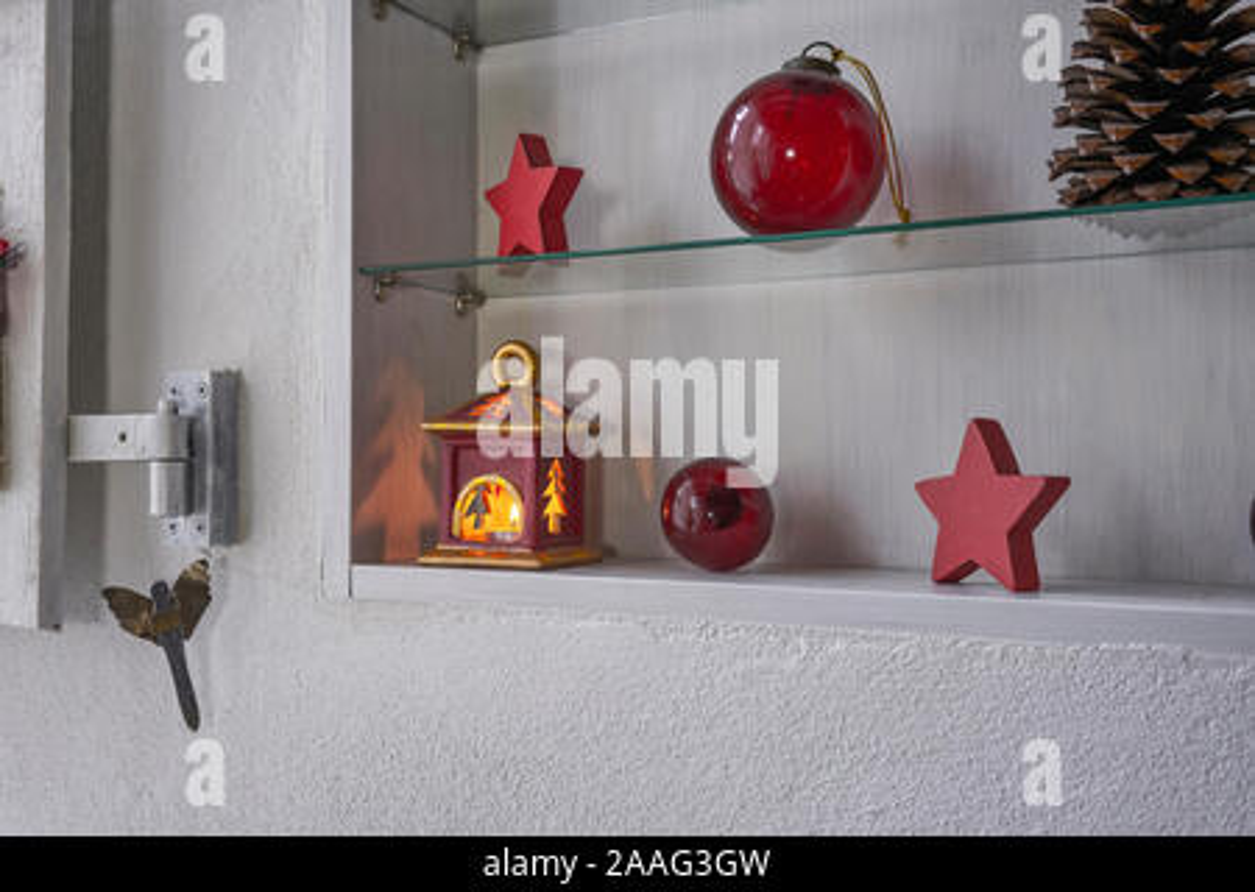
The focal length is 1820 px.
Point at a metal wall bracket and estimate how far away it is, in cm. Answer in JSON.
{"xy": [177, 455], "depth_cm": 113.3}
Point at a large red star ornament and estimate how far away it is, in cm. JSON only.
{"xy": [988, 511], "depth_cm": 94.6}
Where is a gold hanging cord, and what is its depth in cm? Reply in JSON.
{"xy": [882, 124], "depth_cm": 104.5}
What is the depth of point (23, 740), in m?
1.239
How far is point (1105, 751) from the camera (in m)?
0.937
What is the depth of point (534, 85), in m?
1.157
